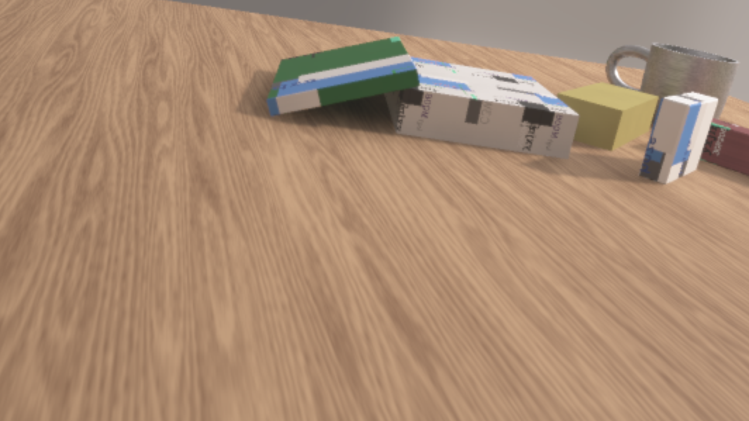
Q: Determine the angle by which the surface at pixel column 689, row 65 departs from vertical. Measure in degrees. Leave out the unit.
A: 0
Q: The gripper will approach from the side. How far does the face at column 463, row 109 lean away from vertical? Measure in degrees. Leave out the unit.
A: 0
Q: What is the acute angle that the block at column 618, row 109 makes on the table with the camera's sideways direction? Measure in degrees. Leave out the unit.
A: 57
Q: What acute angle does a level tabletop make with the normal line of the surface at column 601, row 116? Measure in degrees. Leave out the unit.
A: 0
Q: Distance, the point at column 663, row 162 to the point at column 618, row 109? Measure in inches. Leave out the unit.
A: 2.7
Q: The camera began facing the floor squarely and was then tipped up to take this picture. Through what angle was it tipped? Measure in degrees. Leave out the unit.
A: 70
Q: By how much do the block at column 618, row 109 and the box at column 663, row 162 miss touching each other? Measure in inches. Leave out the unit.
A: 1.3
